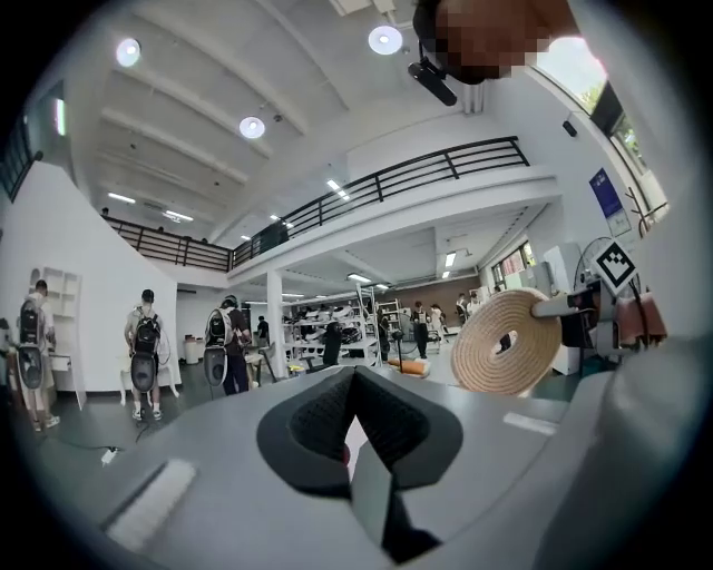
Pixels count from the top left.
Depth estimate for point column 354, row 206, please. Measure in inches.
114.8 in

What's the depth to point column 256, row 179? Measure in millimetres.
4697 mm

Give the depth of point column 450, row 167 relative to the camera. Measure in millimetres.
2207 mm

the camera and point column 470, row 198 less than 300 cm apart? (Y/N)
Y

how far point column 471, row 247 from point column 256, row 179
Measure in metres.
7.091 m

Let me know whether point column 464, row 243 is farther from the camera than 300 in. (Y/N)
N

